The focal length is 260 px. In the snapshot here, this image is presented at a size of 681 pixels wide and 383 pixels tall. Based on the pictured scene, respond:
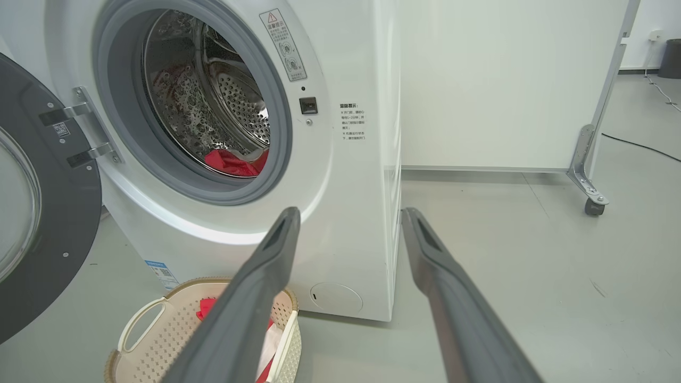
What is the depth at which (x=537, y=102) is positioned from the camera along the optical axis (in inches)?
29.60

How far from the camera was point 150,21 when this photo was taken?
0.375 metres

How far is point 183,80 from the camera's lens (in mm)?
642

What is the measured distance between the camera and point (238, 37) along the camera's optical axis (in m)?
0.304

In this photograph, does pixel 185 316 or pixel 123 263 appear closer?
pixel 185 316

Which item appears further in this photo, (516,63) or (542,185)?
(542,185)

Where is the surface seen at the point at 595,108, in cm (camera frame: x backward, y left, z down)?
(-71.8, -74.2, -28.9)

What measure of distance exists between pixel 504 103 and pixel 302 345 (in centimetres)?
86.6

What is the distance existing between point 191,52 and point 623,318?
3.769ft

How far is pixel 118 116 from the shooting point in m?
0.416

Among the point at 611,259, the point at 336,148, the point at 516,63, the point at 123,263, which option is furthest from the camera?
the point at 123,263

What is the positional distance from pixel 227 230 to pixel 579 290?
2.530ft

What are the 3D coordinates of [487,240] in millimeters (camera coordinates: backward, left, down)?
(-729, -419, 90)

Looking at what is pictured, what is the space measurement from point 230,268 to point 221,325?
53.0 centimetres

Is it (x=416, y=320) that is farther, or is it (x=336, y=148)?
(x=416, y=320)

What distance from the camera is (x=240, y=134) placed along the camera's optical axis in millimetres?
791

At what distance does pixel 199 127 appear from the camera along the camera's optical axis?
0.678 m

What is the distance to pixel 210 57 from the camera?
696mm

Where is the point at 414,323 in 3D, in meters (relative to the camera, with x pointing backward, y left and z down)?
(-0.555, -0.163, 0.245)

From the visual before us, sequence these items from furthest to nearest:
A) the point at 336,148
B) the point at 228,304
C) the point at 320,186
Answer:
the point at 320,186, the point at 336,148, the point at 228,304

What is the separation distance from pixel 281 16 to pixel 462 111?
0.711 meters

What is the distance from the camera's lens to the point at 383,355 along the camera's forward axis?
0.506m

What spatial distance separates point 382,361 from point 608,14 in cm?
97.0
